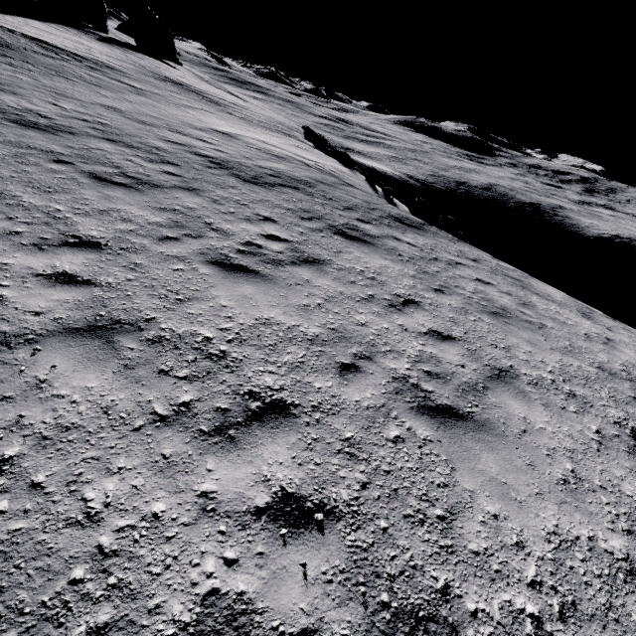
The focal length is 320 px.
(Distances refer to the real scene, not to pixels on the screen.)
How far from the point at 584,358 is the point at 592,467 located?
11.5 ft

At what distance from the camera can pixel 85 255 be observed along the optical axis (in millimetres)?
4762

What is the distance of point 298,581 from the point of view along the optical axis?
2.32 metres

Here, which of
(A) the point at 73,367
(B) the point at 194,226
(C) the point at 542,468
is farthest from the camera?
(B) the point at 194,226

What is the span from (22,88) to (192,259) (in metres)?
12.7

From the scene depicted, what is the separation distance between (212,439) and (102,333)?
1.89 metres

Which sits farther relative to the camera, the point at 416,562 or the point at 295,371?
the point at 295,371

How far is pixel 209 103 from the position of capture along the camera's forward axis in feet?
77.5

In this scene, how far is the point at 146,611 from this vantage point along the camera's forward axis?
1.99 meters

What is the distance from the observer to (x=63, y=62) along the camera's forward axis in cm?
1748

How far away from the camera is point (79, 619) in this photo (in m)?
1.89

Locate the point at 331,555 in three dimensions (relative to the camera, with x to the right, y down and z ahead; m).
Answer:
(0.11, 1.88, 2.52)

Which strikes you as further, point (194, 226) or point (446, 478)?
point (194, 226)

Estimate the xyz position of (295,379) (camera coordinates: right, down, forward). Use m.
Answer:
(-0.28, 0.76, 3.93)

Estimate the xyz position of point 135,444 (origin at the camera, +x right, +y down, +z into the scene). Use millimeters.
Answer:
(-1594, 1107, 2779)

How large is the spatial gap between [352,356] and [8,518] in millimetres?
3651

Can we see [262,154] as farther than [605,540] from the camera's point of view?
Yes

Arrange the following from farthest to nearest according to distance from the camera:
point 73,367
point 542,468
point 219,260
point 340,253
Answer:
point 340,253 > point 219,260 > point 542,468 > point 73,367

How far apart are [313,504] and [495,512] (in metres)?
1.91

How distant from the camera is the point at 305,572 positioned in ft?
7.80

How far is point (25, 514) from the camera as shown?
221 centimetres

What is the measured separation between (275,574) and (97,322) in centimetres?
329

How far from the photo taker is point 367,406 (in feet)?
12.8
